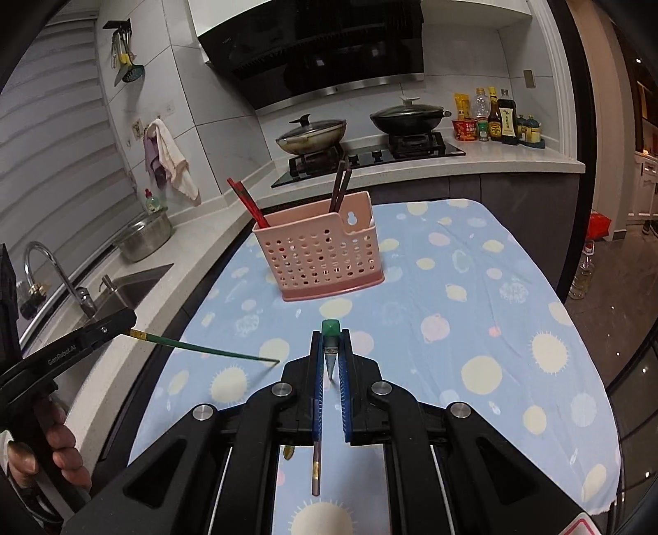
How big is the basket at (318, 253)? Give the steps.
Physical size ≈ 18.0 cm
Opposite edges: (267, 261), (376, 236)
Size in the image = √((376 − 267)² + (261 − 236)²) = 112 px
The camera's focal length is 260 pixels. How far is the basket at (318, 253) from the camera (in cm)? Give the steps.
Distance = focal length × physical size / size in the image = 260 × 18.0 / 112 = 41.8 cm
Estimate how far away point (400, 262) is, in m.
0.457
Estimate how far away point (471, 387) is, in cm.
24.1
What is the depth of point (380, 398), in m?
0.074
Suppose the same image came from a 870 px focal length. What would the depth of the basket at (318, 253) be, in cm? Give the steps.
Distance = focal length × physical size / size in the image = 870 × 18.0 / 112 = 139.8 cm
